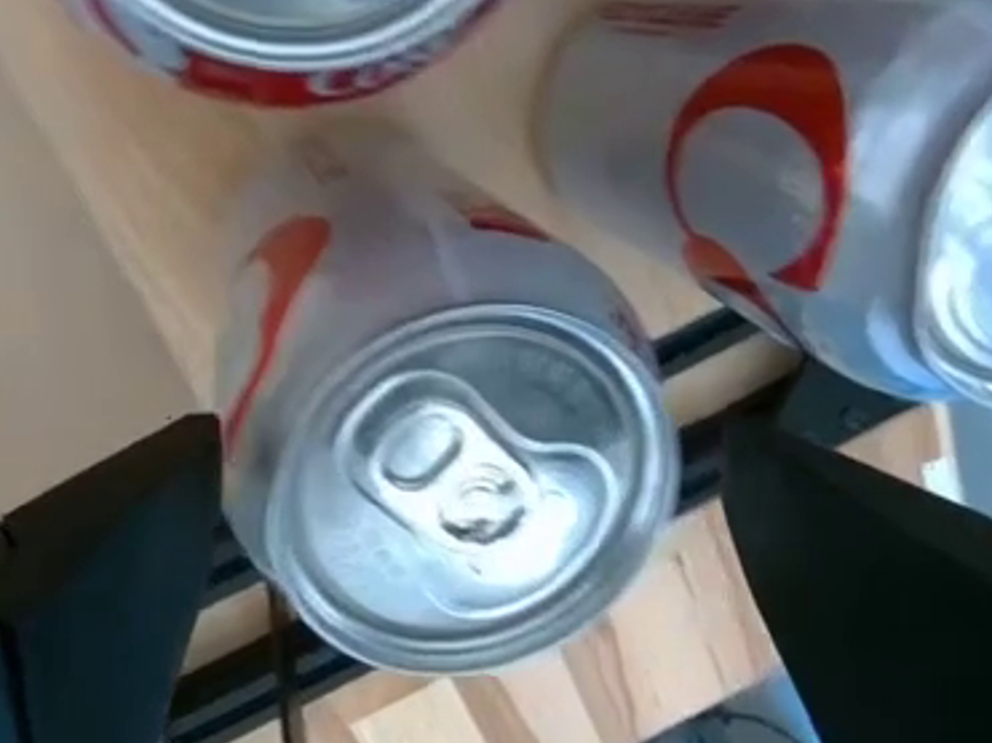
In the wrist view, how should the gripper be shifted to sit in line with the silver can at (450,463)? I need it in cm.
left 0.3; down 0.3
